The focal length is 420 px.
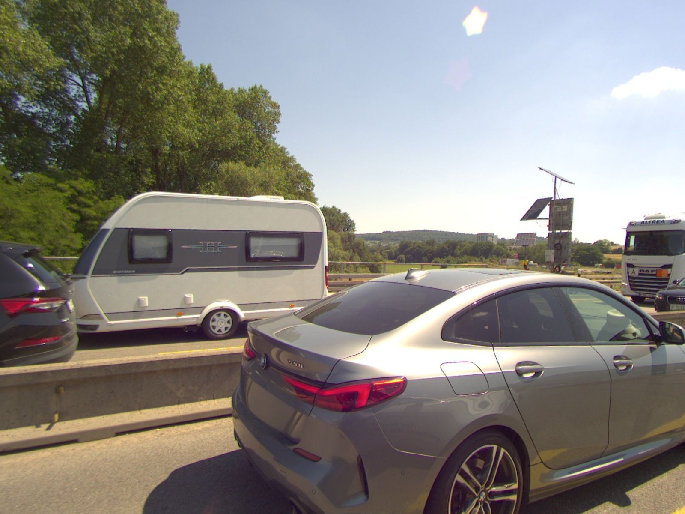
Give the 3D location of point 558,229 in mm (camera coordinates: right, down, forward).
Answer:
(11727, -1426, 22563)

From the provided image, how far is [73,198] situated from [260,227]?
96.8ft

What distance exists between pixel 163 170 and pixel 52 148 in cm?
1928

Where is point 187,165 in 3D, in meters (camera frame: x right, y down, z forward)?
(-17.07, -9.72, 47.08)

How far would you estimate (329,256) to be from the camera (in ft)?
28.5

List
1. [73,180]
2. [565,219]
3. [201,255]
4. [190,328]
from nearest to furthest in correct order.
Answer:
[201,255]
[190,328]
[565,219]
[73,180]

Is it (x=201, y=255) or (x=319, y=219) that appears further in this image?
(x=319, y=219)

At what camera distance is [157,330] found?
7.99m

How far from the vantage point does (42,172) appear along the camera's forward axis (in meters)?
30.1

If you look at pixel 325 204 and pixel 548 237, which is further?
pixel 548 237

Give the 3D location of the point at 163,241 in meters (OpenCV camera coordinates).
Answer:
(-3.03, -0.25, 7.23)

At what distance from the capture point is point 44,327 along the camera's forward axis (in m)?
3.90

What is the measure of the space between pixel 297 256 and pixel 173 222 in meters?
2.31

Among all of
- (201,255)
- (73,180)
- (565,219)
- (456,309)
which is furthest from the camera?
(73,180)

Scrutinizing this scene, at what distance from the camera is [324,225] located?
8.60m

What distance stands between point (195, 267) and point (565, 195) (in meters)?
21.1

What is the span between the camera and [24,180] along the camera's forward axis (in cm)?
2634

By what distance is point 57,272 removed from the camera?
4.10 m

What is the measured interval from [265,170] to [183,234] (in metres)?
38.5

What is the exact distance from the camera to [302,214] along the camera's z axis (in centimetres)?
838

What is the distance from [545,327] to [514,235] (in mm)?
24539

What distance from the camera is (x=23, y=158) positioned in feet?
103

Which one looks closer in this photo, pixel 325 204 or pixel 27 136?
pixel 325 204
